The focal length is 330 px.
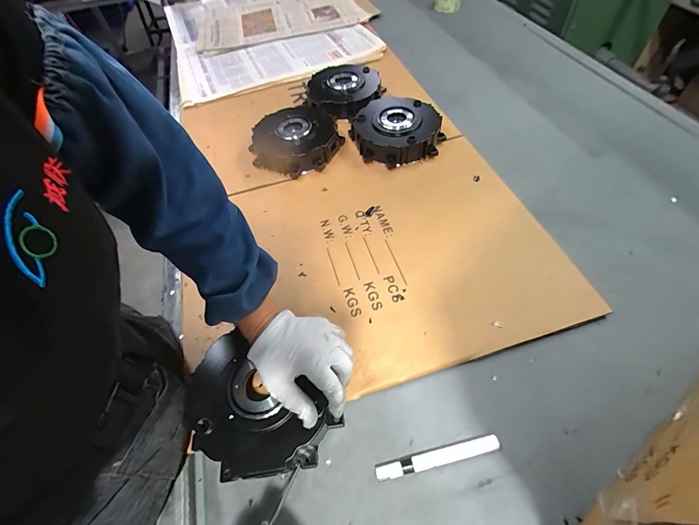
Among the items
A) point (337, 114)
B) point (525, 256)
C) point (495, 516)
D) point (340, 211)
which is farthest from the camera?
point (337, 114)

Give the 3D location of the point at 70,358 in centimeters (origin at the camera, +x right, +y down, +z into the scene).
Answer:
(-16.2, 5.6, 19.0)

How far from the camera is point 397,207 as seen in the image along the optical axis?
0.601m

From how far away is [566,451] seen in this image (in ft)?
1.235

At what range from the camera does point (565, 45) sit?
0.866 metres

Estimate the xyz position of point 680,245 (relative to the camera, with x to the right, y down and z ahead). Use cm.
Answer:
(51.9, -2.7, 51.5)

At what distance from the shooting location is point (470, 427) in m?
0.391

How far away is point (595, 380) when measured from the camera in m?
0.417

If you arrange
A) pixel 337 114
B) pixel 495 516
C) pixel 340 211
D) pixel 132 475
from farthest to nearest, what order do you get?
1. pixel 337 114
2. pixel 340 211
3. pixel 495 516
4. pixel 132 475

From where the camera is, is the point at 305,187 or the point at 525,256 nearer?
the point at 525,256

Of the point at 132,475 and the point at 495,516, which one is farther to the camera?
the point at 495,516

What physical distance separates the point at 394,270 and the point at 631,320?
34.2 cm

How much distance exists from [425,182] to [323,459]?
1.605 ft

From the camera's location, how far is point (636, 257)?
1.674 ft

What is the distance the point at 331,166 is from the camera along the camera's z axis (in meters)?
0.671

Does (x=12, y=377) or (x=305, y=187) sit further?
(x=305, y=187)

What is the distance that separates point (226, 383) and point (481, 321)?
343 millimetres

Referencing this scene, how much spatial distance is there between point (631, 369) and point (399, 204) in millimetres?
409

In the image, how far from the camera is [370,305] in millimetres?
484

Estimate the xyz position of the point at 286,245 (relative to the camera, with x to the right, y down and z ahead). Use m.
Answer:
(-0.108, -0.029, 0.562)

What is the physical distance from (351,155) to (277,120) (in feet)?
0.538

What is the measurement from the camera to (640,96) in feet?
2.461
